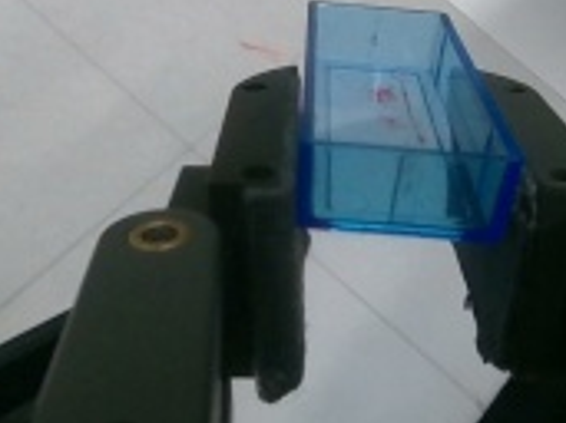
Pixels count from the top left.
Along the camera's viewing axis, point (120, 259) is 7.5 centimetres out.
Between point (289, 114) and point (269, 44), the nearer to the camera turns out to be point (289, 114).
Measured in 3D, the distance from point (239, 292) to point (355, 239) is 11.6 centimetres.
The actual distance between point (120, 259) and point (345, 199) is close to 2.9 centimetres.
Looking through the camera, point (326, 262) is about 19.8 centimetres away.
